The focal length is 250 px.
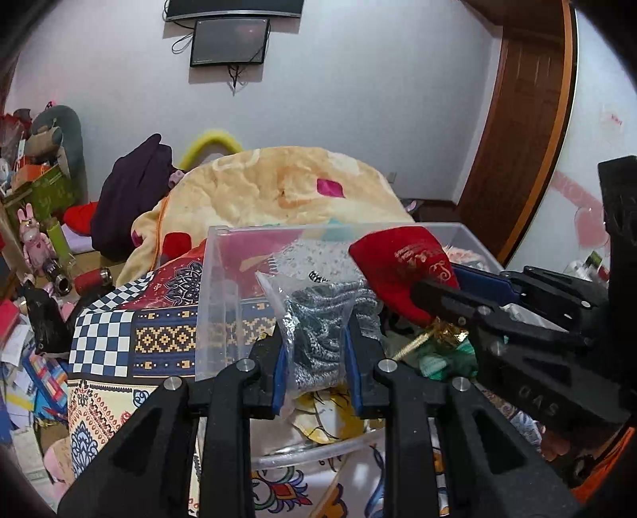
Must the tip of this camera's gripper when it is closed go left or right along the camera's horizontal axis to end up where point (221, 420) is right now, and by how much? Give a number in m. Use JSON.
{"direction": "left", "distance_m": 0.027}

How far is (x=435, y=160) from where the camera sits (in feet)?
5.949

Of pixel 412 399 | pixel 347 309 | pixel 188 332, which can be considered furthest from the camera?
pixel 188 332

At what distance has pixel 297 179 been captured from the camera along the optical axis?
672 millimetres

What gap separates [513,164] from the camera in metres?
1.427

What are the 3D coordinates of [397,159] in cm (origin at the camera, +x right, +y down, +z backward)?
(60.6, -74.8, -171.1)

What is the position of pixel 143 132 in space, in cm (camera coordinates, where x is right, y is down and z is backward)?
(-101.3, -71.6, -100.2)

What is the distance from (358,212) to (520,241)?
3.699 feet

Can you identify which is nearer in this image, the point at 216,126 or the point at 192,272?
the point at 192,272

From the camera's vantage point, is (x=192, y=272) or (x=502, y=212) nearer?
(x=192, y=272)

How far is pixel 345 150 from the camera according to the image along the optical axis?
1540mm

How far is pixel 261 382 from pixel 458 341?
0.364ft

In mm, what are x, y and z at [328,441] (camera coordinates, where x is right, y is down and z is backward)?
(5, 92, -97)

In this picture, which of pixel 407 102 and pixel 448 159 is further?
pixel 448 159

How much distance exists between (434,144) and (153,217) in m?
1.996

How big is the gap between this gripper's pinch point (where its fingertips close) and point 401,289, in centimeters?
5.3

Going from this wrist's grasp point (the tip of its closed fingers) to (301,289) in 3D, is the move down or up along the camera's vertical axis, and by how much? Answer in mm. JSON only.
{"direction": "up", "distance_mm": 19}

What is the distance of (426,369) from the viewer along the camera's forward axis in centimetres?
12.2

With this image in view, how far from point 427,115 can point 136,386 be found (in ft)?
6.765

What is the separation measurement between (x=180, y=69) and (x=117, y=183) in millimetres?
865

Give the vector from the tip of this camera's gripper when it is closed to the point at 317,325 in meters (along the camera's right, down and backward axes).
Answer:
(0.000, -0.003, 0.018)

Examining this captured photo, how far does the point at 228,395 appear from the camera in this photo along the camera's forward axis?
0.063 m

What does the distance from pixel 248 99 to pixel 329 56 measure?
54.2 centimetres

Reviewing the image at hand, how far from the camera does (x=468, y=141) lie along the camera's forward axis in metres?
1.767

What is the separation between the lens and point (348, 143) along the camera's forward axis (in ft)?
4.958

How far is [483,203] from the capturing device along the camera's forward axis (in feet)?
5.987

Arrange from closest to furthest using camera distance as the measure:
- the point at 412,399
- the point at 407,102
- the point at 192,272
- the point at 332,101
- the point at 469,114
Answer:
the point at 412,399
the point at 192,272
the point at 332,101
the point at 407,102
the point at 469,114
